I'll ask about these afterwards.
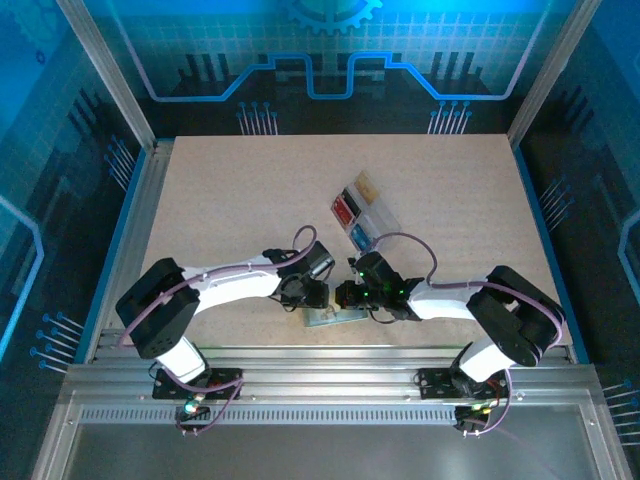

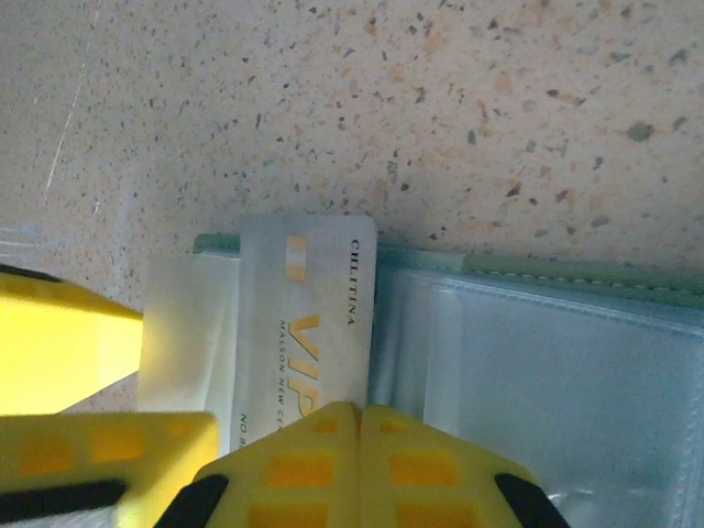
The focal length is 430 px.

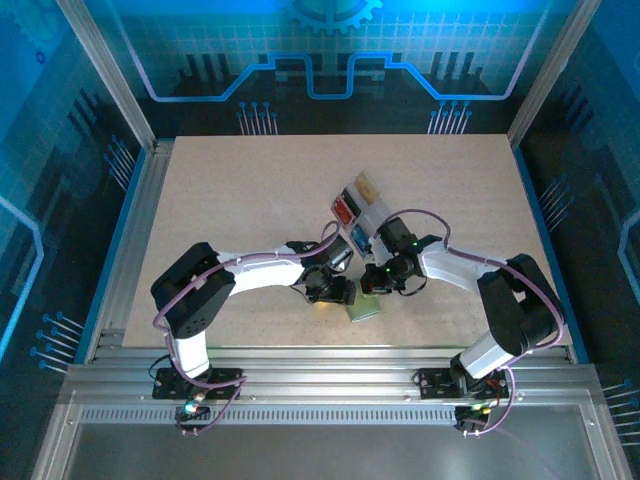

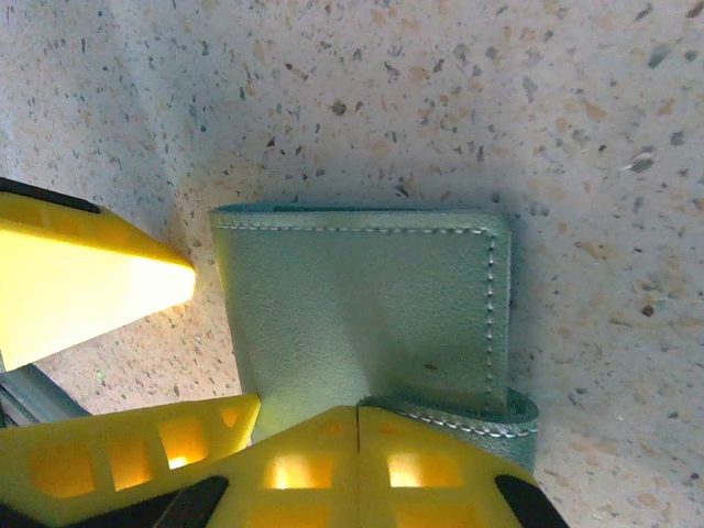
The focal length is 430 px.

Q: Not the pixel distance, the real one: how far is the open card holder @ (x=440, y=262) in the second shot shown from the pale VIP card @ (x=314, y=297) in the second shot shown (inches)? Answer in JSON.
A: {"value_in": 1.2}
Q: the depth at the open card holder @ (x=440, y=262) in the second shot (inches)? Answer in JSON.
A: {"value_in": 3.8}
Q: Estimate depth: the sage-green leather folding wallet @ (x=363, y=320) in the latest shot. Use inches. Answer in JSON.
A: {"value_in": 3.7}
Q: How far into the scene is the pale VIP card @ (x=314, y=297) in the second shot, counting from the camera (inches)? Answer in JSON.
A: {"value_in": 4.0}
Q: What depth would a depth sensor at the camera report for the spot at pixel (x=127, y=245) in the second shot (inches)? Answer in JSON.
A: {"value_in": 7.7}
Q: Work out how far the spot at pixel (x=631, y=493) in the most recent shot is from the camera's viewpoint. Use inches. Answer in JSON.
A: {"value_in": 3.6}
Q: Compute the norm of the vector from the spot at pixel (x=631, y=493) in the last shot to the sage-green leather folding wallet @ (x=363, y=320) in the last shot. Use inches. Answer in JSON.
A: {"value_in": 2.7}
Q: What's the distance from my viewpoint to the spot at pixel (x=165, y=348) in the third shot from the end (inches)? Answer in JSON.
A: {"value_in": 5.5}
